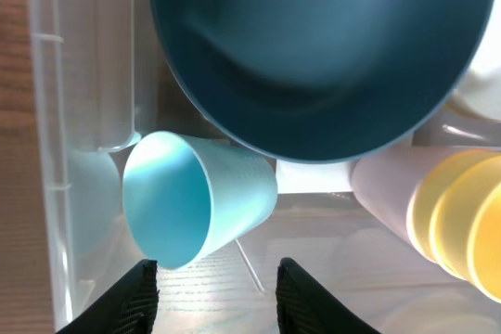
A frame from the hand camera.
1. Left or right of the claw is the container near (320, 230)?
right
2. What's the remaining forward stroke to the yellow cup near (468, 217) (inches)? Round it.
2in
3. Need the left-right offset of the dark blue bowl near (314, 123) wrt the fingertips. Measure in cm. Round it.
7cm to the right
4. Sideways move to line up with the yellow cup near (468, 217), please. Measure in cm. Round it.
13cm to the right
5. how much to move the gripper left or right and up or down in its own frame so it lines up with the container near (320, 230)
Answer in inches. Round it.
4in to the right and 4in down
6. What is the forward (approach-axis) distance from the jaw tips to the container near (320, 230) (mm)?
155mm
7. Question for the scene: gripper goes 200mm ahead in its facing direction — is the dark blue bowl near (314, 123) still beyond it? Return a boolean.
false
